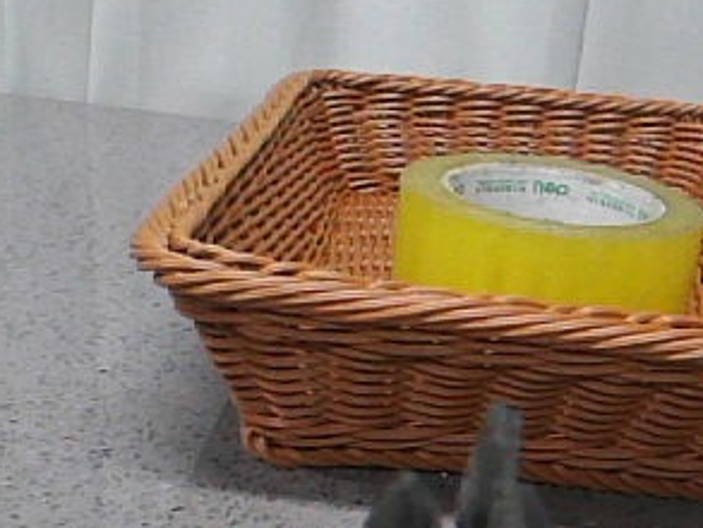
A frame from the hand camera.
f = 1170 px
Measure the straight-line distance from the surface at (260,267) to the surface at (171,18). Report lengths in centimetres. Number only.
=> 51.7
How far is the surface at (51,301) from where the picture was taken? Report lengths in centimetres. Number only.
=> 46.5
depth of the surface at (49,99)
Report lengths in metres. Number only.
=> 0.818
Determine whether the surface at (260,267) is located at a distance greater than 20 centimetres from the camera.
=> yep
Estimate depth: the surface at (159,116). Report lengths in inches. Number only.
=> 31.7
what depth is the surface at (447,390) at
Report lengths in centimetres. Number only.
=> 31.8
